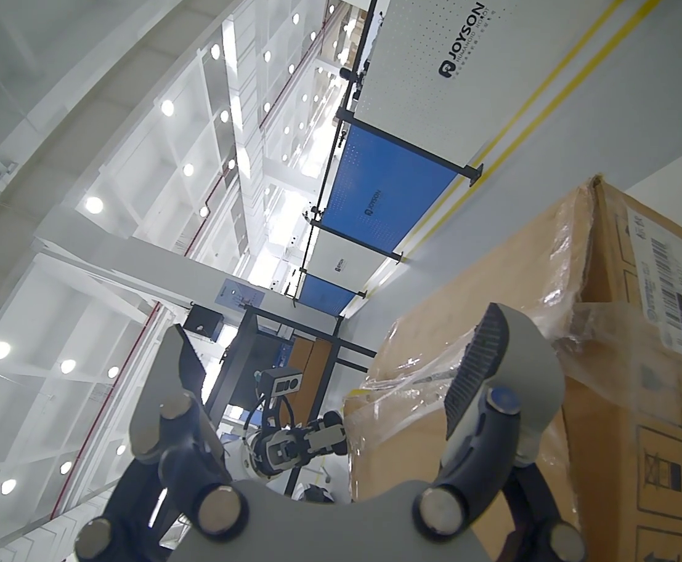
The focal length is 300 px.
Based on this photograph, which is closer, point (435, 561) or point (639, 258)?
point (435, 561)

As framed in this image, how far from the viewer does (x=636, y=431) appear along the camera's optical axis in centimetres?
10.0

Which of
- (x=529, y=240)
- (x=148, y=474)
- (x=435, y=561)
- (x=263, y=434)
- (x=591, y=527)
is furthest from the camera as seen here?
(x=263, y=434)

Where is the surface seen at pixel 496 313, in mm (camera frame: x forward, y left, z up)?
(87, -45, -10)

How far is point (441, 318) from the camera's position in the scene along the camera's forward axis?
26.4 centimetres

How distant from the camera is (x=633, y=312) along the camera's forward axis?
11.4 centimetres

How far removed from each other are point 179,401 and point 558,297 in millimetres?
156

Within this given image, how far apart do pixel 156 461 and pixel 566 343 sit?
15.1 cm

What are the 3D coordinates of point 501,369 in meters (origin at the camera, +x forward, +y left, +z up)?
(0.074, -0.040, -0.023)

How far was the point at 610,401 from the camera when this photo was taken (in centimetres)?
10.6

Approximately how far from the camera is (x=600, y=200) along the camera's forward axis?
0.475 ft

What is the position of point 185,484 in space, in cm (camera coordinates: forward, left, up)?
(5.9, 3.3, -4.3)

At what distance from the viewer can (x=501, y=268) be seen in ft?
0.677

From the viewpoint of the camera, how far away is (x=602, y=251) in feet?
0.433

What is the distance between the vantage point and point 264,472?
15.74 inches

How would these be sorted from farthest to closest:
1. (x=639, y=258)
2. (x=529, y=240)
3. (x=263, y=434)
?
(x=263, y=434) → (x=529, y=240) → (x=639, y=258)

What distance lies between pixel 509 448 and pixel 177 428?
0.079 m

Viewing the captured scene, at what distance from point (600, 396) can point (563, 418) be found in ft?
0.059

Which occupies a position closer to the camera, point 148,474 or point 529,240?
point 148,474

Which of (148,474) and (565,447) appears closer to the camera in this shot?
(148,474)

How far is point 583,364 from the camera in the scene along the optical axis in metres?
0.112

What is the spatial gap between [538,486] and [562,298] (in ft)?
0.291
